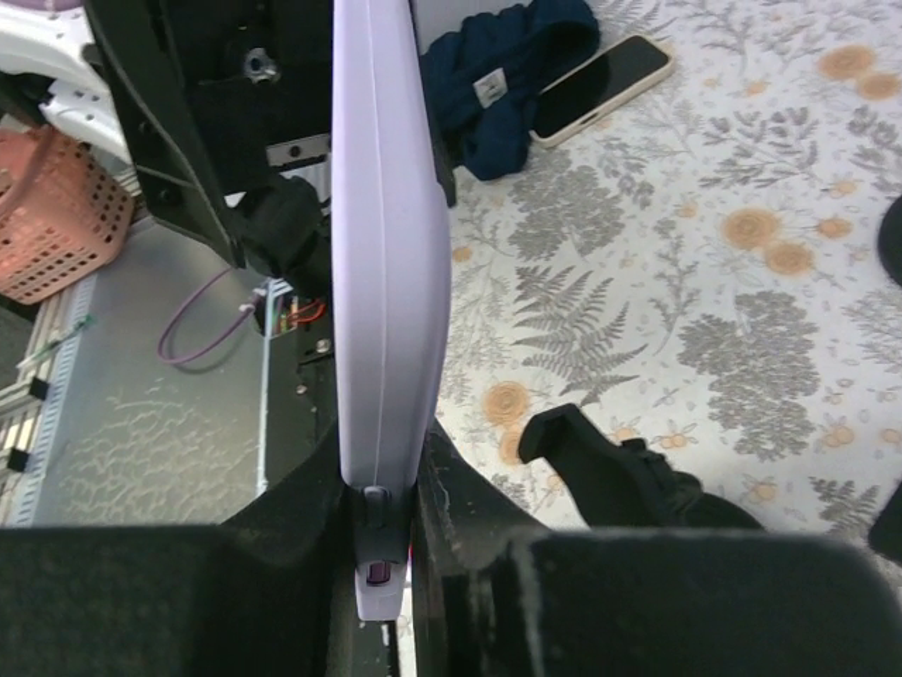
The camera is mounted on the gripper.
Prompt: What depth does the camera see the pink basket at?
(A) 391 millimetres
(B) 839 millimetres
Response: B

Prompt: Check the length of the phone.
(A) 1371 millimetres
(B) 651 millimetres
(C) 147 millimetres
(D) 309 millimetres
Response: C

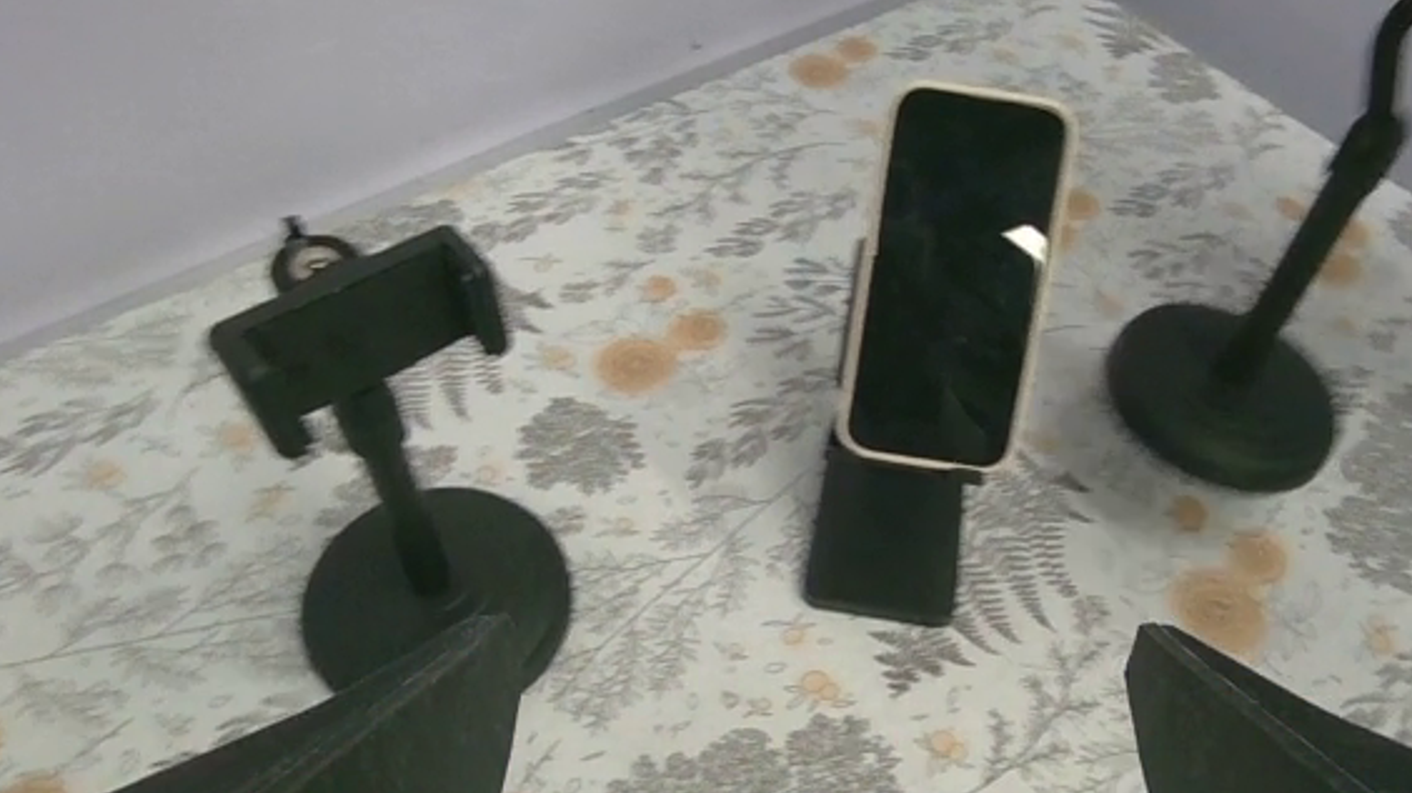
Prompt: What depth does the camera see the black holder seen at <444, 559> at?
(A) 213 millimetres
(B) 438 millimetres
Response: B

